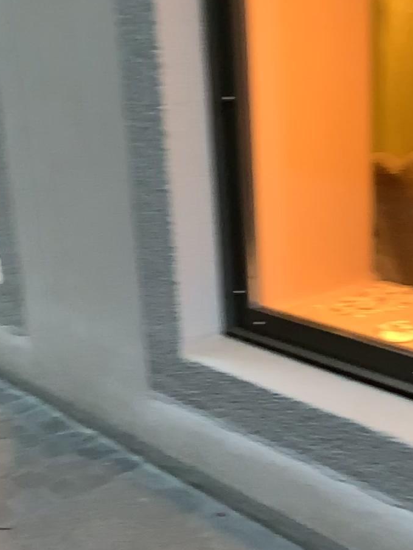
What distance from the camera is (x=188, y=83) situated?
2321 millimetres

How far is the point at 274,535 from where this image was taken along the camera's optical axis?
2.23m

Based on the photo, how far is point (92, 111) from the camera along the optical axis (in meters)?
2.53

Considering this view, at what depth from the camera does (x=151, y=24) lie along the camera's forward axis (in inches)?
90.3

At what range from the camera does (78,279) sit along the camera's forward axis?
109 inches

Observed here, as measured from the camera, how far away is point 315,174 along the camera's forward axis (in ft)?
8.36

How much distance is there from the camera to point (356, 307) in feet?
8.06

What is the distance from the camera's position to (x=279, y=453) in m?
2.19

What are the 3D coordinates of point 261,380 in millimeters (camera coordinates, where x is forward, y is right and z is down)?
(2237, 126, 243)

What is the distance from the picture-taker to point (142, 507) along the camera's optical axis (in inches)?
96.6

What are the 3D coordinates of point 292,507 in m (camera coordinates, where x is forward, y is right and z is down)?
(2.17, 0.19, 0.53)

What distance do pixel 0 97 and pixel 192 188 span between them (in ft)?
2.68

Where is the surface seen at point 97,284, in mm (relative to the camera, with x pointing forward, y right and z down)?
(2689, -297, 27)

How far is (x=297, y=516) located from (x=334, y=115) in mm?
1047
